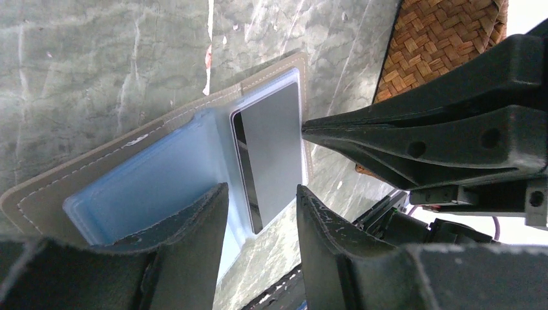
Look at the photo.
(1) left/right distance from the fingertips to the bifold card holder seen at (x=227, y=141)
Solution: 1.7 centimetres left
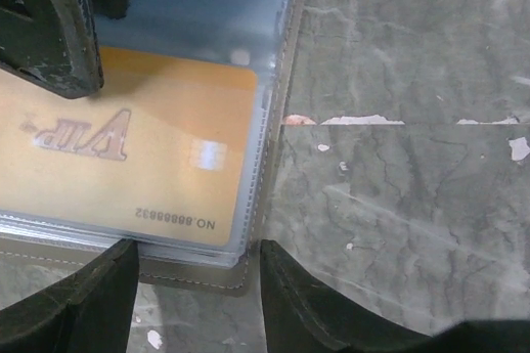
(2) left/right distance from the fingertips to the tan credit card
[a] 2.3 centimetres left
[b] 2.3 centimetres right
Solution: a
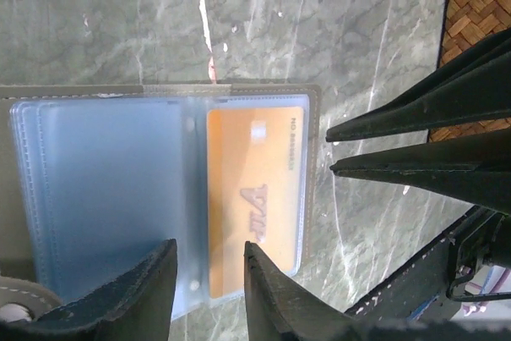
(3) left/right distance from the fingertips to the orange credit card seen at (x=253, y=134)
Solution: 1.8 centimetres right
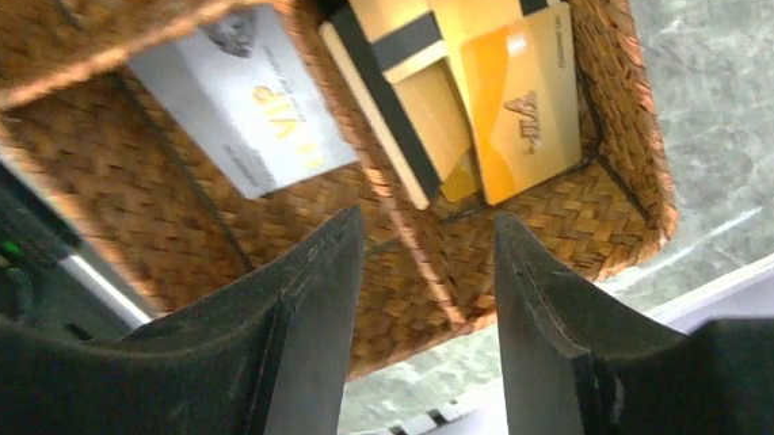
(4) left/right distance from the fingertips to the wicker tray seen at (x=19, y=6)
[a] 14.6 centimetres left
[b] 14.6 centimetres right
Solution: a
